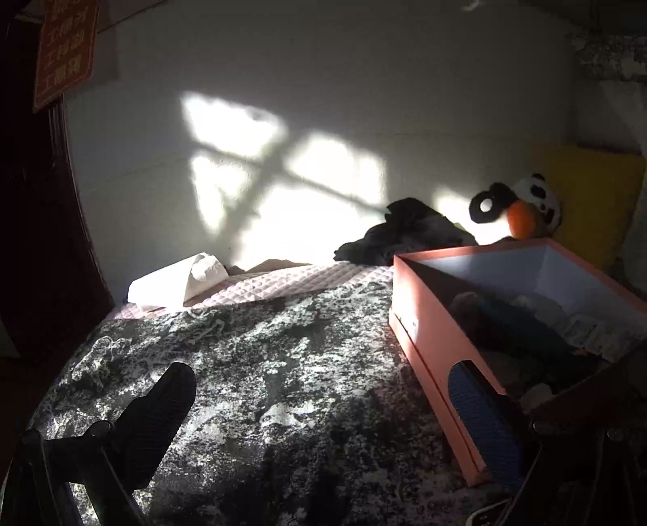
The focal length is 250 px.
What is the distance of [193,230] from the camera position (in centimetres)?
76.1

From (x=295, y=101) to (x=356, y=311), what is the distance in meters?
0.524

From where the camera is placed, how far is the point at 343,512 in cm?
21.3

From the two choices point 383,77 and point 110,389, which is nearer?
point 110,389

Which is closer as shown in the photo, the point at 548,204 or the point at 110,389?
the point at 110,389

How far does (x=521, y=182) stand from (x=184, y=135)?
0.909 m

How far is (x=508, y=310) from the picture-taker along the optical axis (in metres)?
0.367

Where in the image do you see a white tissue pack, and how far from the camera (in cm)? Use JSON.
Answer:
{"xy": [178, 281], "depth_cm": 60.1}

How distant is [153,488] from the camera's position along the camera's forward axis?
227 mm

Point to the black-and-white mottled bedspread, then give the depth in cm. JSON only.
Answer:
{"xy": [263, 364], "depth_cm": 42.7}

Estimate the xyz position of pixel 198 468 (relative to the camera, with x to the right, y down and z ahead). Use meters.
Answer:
(-0.142, 0.226, 0.261)

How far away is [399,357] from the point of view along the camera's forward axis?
0.410 metres

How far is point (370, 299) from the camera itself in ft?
1.818

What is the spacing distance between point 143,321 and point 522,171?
1123 mm

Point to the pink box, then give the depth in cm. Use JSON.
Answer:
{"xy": [429, 336], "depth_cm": 33.4}

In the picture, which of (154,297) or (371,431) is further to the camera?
(154,297)

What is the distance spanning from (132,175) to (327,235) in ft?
1.944

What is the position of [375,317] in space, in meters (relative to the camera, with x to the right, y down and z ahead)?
(0.092, 0.079, 0.499)

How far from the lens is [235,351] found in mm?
455

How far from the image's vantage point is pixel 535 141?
690 mm
